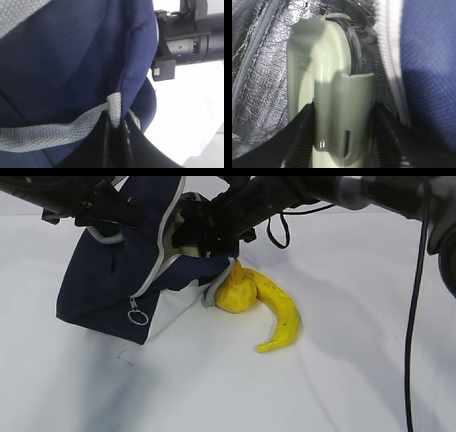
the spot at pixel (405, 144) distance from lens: 0.070 m.
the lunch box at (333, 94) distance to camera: 0.096 m.
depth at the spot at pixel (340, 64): 0.100 m.
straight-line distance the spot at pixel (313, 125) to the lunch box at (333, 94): 0.024 m.
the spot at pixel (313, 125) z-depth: 0.104 m.
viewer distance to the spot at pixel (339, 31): 0.104 m.
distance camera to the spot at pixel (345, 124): 0.099 m.
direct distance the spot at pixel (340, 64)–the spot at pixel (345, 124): 0.035 m.
